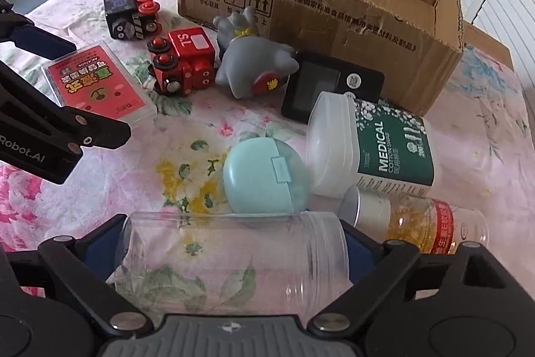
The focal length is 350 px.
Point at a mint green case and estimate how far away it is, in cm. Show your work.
Position in the image: (266, 174)
Opposite edges: (223, 176), (309, 175)
Span in the image = √((309 − 223)² + (176 − 175)²) = 86 px
Real span ≈ 5.1 cm
Depth = focal length × real span / span in the image = 350 × 5.1 / 86 = 20.8 cm
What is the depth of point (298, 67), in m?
0.232
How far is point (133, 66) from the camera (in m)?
0.277
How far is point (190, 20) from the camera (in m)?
0.319
